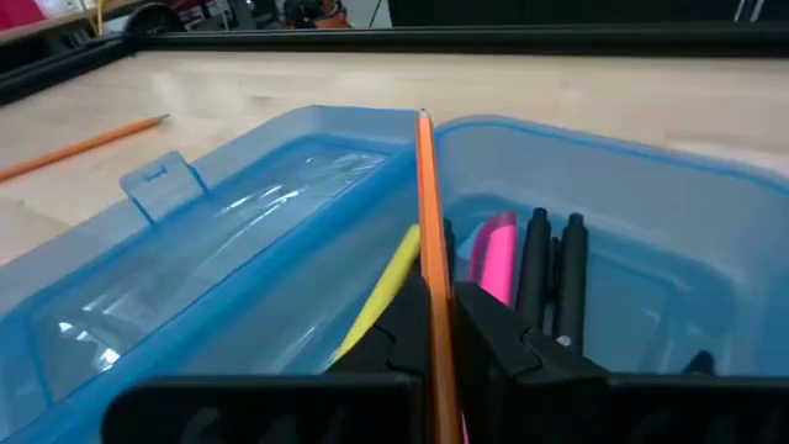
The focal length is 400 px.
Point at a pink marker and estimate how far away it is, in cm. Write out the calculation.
Position in the image: (496, 244)
Endpoints: (471, 255), (515, 258)
Span in pixels = sqrt((515 - 471)^2 + (258 - 255)^2) = 44 px
Actual span ≈ 1.7 cm
Depth = focal length * actual span / span in pixels = 400 * 1.7 / 44 = 15.5 cm
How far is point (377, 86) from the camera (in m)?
0.35
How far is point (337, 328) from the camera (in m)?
0.16
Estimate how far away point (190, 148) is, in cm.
30.9
